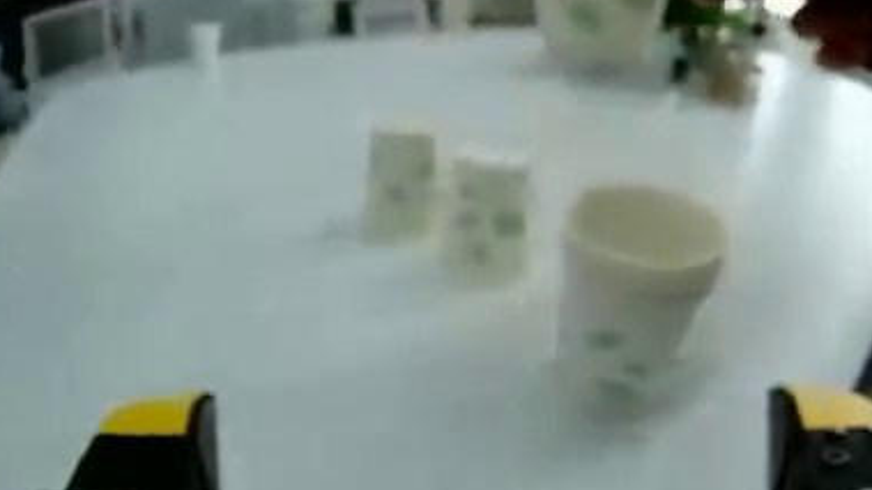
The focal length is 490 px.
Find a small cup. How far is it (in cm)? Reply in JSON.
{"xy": [484, 249], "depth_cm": 31.8}
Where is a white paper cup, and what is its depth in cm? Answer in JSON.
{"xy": [631, 268], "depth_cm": 17.4}
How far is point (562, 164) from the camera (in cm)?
51.4
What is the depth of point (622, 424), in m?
0.22
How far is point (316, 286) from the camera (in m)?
0.30
